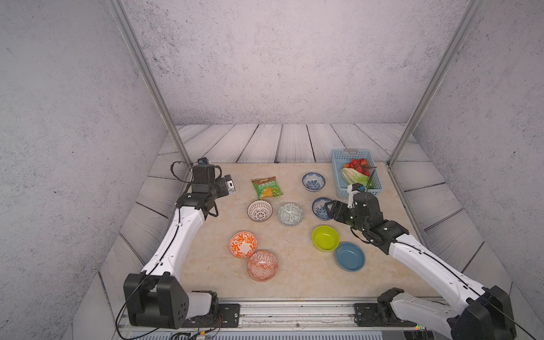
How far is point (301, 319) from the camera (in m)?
0.741
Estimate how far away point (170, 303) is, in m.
0.399
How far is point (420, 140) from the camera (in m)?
1.031
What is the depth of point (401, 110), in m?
1.029
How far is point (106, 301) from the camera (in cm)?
67.8
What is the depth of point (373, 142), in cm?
116.8
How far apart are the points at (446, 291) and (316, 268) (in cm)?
47.5
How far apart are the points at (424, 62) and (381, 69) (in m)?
0.164
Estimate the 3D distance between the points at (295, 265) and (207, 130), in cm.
78.5
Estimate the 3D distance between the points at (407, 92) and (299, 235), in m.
0.801
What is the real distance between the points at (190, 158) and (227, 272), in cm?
70.7
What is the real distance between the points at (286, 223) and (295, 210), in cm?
7.7
